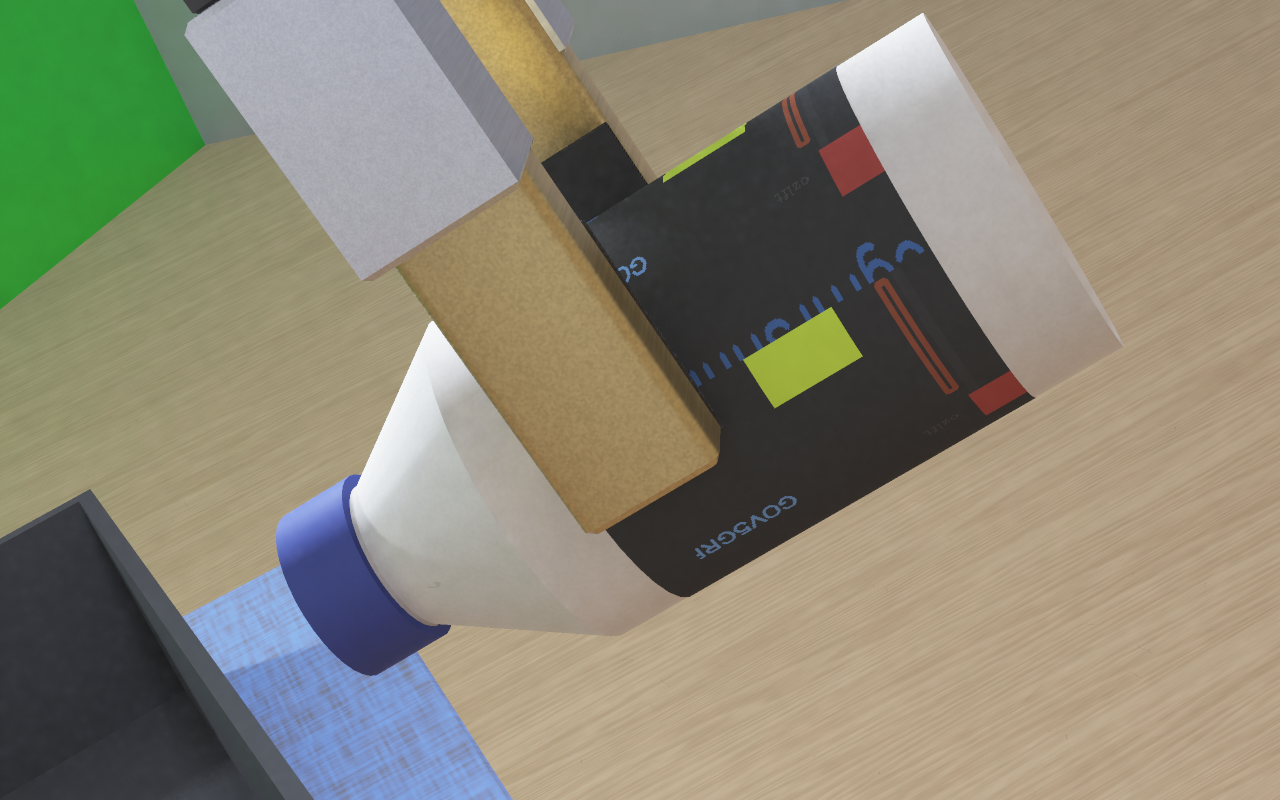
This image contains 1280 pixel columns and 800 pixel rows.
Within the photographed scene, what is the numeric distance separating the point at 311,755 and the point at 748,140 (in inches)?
29.39

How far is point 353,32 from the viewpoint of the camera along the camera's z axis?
0.271m

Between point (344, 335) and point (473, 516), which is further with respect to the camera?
point (344, 335)

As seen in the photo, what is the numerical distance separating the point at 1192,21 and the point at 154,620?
2.773m

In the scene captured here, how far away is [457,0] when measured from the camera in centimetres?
35.4

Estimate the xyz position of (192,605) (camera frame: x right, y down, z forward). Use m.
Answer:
(-0.599, 0.275, 2.947)

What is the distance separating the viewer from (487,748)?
2.353 m

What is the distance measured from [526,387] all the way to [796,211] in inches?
1.84

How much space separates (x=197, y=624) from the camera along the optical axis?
46.89 inches

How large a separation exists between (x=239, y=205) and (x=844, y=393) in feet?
14.323

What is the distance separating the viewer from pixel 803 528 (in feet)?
1.101

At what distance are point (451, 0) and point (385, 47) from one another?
3.35 inches

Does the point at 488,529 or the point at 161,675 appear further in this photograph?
the point at 161,675

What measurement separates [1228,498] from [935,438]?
1.997 metres

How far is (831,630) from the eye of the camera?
230.2 centimetres

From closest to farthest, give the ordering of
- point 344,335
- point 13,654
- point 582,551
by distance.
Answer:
1. point 582,551
2. point 13,654
3. point 344,335

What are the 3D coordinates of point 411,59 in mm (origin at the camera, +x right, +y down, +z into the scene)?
(-28, -42, 272)

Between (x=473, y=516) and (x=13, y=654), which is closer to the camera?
(x=473, y=516)

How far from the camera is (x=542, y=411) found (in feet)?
0.982

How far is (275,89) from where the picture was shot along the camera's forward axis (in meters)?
0.274

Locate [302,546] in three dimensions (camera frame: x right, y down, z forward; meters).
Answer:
(-0.053, 0.023, 0.346)

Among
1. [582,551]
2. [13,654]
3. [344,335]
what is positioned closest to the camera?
[582,551]

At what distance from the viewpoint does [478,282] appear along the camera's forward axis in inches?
11.55
